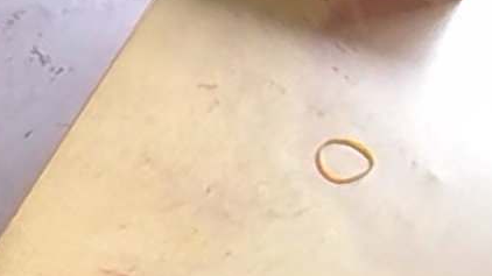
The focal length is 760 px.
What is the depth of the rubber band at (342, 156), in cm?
78.1
